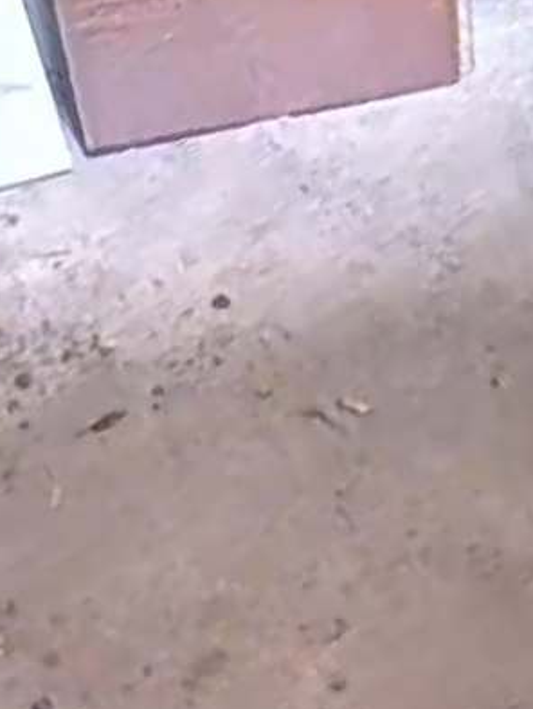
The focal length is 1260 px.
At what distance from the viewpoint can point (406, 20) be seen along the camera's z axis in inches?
56.47

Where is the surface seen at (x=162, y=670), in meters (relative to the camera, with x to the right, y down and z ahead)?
(-0.090, 0.276, 1.101)

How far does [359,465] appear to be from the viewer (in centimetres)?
119.7

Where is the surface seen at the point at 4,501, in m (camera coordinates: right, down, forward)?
(-0.253, 0.143, 1.242)

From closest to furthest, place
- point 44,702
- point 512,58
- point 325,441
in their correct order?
point 44,702 < point 325,441 < point 512,58

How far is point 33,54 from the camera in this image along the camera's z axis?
1418 millimetres

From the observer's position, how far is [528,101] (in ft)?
4.720

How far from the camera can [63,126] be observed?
1.469 metres

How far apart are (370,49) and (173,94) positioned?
0.232 meters

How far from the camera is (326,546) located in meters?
1.163

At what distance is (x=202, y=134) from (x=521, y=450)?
58.5 cm

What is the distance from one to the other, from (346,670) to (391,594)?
0.276 ft

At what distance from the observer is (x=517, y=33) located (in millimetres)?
1465

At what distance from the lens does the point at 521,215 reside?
4.475ft

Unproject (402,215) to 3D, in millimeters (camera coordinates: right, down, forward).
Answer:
(153, -156, 1405)

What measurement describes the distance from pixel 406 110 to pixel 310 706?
75.2cm

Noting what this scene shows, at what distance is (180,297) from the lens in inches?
53.73

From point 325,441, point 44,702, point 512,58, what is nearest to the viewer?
point 44,702

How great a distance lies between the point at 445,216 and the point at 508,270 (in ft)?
0.345

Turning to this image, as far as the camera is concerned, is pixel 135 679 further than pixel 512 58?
No

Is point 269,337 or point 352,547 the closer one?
point 352,547

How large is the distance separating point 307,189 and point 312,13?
19.7cm
